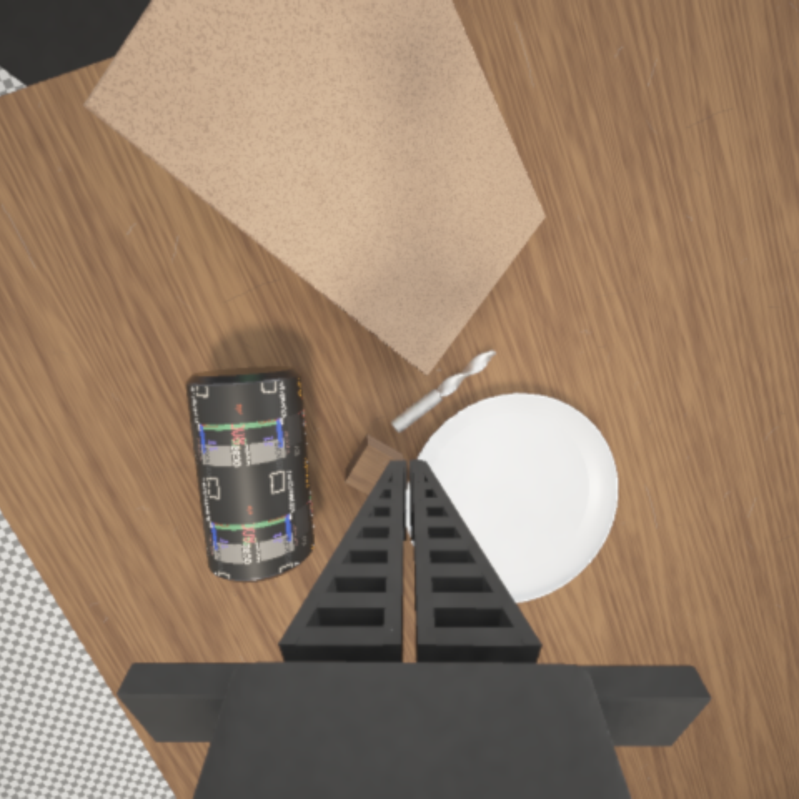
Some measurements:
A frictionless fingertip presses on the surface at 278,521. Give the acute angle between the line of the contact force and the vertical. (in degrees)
32°.
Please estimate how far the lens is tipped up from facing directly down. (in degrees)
11°.
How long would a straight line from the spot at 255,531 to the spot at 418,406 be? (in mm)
131 mm.
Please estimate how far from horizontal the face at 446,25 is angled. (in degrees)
38°.
